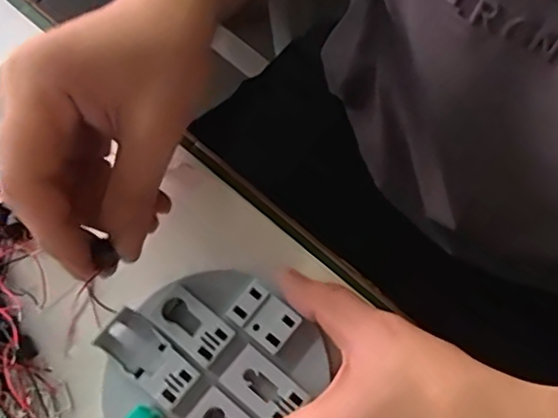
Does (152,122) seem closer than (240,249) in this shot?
Yes

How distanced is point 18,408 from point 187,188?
5.19 inches

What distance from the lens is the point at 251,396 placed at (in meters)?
0.26

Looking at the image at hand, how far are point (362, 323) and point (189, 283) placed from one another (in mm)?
89

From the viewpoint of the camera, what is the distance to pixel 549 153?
10.84 inches

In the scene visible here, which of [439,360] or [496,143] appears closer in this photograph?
[439,360]

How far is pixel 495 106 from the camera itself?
28.2 centimetres

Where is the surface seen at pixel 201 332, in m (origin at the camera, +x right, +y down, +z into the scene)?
(-0.035, 0.057, 0.271)

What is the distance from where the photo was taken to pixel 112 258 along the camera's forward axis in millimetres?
259

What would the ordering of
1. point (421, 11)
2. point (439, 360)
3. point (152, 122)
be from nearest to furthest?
point (439, 360) → point (152, 122) → point (421, 11)

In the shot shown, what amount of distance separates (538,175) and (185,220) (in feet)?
0.60

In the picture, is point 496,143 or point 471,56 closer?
point 471,56

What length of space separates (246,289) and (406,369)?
0.286 ft

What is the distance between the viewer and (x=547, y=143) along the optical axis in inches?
10.69

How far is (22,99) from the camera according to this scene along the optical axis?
0.748ft

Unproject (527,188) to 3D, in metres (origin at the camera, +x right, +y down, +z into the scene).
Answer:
(0.134, -0.011, 0.307)

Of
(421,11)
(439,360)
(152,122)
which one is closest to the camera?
(439,360)

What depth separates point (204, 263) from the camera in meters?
0.30

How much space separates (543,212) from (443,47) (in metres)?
0.11

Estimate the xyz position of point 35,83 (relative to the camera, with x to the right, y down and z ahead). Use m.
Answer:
(-0.092, -0.048, 0.228)

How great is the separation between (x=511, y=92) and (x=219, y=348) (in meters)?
0.18

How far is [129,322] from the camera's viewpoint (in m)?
0.28

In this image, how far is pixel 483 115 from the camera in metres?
0.29
